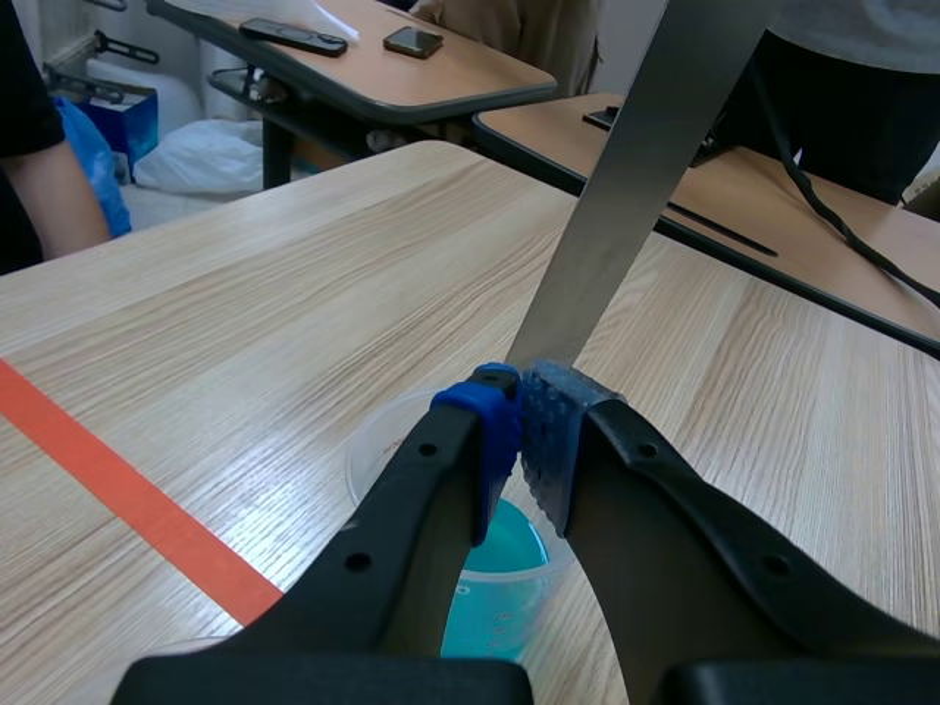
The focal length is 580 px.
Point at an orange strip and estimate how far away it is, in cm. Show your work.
Location: (184, 542)
Endpoints: (112, 511), (142, 476)
Apparent size = √((142 − 112)² + (511 − 476)²) = 46 px
True size ≈ 2.0 cm
Distance = focal length × true size / apparent size = 580 × 2.0 / 46 = 25.2 cm
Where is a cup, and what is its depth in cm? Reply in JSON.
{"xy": [510, 576], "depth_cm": 17.4}
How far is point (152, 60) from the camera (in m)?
2.139
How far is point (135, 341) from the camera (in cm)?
34.4
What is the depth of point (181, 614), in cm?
23.3
